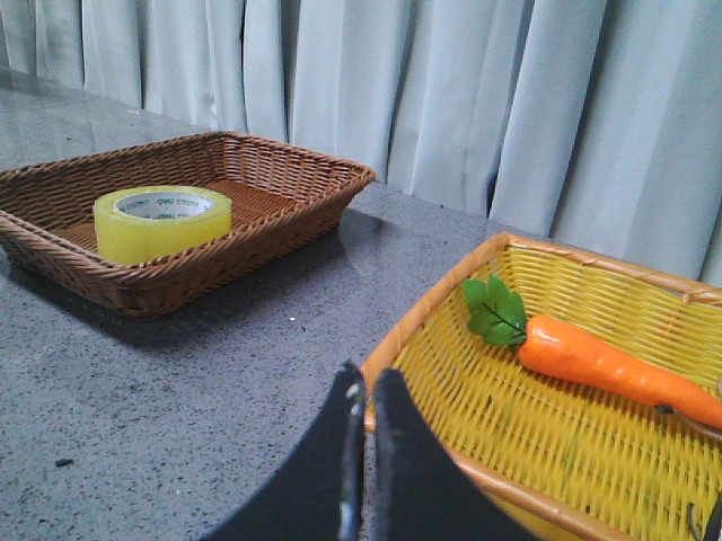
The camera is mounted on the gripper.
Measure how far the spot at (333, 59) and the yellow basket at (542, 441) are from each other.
58.2 centimeters.
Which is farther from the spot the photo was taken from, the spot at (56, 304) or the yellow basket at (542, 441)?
The spot at (56, 304).
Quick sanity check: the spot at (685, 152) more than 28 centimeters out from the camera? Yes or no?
Yes.
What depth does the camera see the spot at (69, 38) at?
109.0 centimeters.
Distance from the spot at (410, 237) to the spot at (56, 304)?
35.2 centimeters.
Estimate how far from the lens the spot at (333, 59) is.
75.3 centimeters.
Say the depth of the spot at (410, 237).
62.4 centimeters.
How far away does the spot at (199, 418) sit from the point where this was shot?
34.0 centimeters.
